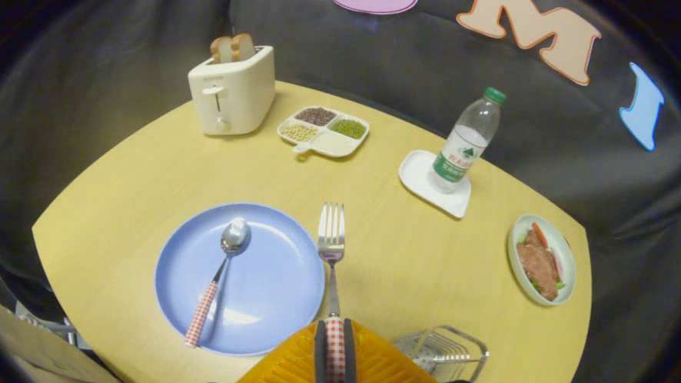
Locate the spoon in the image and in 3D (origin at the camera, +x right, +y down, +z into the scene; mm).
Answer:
(219, 276), at (-141, 108, 251)

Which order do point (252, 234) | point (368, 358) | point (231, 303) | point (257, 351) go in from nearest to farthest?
point (368, 358) < point (257, 351) < point (231, 303) < point (252, 234)

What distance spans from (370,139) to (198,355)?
515 mm

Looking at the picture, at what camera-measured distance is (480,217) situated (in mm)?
407

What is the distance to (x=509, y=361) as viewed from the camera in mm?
220

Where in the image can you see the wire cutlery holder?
(444, 354)

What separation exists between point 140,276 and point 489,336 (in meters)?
0.504

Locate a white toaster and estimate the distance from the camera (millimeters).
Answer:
(232,93), 380 millimeters

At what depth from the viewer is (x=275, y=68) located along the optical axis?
0.710m

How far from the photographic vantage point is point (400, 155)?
1.609ft

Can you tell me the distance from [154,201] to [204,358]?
0.289m

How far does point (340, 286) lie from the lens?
0.939ft

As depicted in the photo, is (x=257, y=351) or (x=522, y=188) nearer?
(x=257, y=351)

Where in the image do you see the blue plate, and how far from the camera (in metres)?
(270, 299), 0.254 metres

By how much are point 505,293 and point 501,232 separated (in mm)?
133

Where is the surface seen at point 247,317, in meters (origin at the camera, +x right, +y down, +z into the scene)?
(-0.105, 0.158, 0.235)

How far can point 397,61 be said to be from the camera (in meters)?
0.537

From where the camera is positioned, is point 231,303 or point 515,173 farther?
point 515,173

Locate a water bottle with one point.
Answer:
(467, 141)

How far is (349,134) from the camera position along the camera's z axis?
49.1 cm

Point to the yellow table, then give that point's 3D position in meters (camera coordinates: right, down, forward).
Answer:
(408, 261), at (0.095, 0.109, 0.325)

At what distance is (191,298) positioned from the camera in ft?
0.766

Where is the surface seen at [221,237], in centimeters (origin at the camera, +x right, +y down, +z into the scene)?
(-15.4, 6.4, 29.5)
